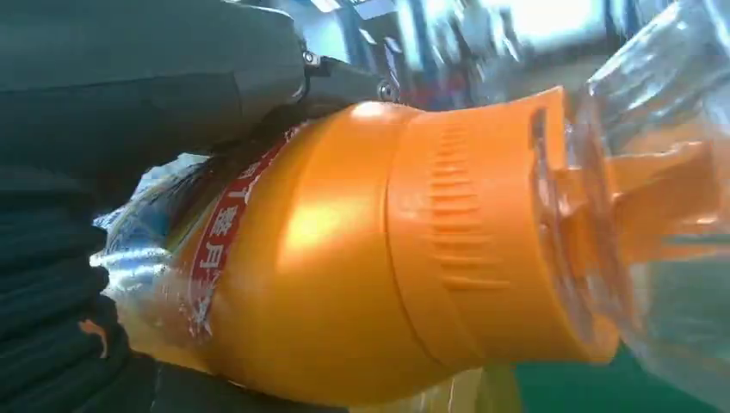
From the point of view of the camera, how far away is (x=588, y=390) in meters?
0.203

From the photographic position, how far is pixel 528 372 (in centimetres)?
22.6
